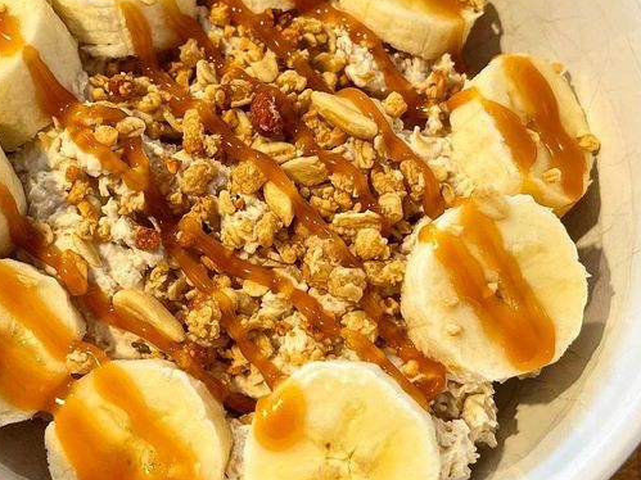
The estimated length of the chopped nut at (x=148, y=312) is 0.013 metres.
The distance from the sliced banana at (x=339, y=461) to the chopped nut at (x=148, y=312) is 0.040 metres.
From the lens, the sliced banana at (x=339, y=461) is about 0.233 metres away.
